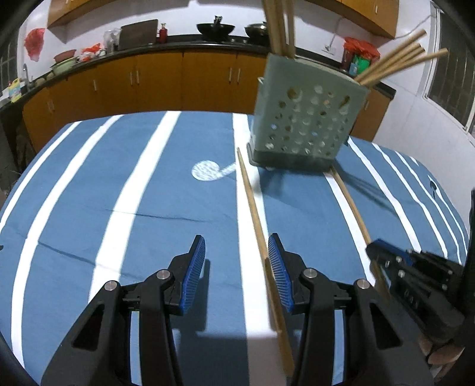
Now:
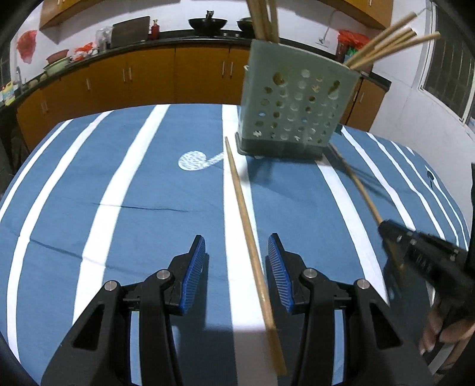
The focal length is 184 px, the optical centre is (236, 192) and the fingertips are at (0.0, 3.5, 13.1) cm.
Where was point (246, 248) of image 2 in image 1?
[259, 258]
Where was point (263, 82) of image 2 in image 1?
[278, 97]
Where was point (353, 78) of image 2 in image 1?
[363, 93]
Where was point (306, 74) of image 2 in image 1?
[318, 90]
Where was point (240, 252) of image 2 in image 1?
[253, 262]
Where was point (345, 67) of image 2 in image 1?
[355, 83]
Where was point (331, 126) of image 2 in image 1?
[340, 139]
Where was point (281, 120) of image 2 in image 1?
[293, 133]
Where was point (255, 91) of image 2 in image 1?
[269, 105]
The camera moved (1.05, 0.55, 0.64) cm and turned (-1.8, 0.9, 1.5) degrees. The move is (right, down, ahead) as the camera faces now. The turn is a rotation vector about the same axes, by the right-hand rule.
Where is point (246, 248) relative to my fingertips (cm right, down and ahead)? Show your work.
Same point in image 1: (259, 258)
Lens distortion: too large to triangulate
Estimated depth ≈ 14.7 cm
Right of the camera = (x - centre x) · depth / focal length = (246 - 236) · 14.7 / 184 = 0.8 cm
Down from the camera = (y - centre y) · depth / focal length = (248 - 192) · 14.7 / 184 = 4.5 cm
Offset = (right, down, depth) - fingertips = (0.8, 4.5, 14.7) - (0.0, 3.5, 13.1) = (0.8, 1.0, 1.6) cm
Is that point where the fingertips would close? maybe
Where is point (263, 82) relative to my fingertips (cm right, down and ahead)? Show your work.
Same point in image 1: (278, 97)
Lens distortion: large, but it has little effect on this depth
Without the rotation = (278, 97) rotated by (1.8, -0.9, -1.5) degrees = (273, 89)
Disparity in x = 273 - 263 = 10 px
Pixels from centre = 273 - 236 = 37 px
Depth = (focal length · move right - pixels from centre · move ahead) / disparity = (184 · 1.05 - 37 · 0.64) / 10 = (193.2 - 23.68) / 10 = 169.52 / 10 = 17.0 cm
Right of the camera ≈ 2.8 cm
Down from the camera ≈ -11.8 cm
Offset = (right, down, depth) - fingertips = (2.8, -11.8, 17.0) - (0.0, 3.5, 13.1) = (2.8, -15.3, 3.9) cm
Is that point where the fingertips would close? no
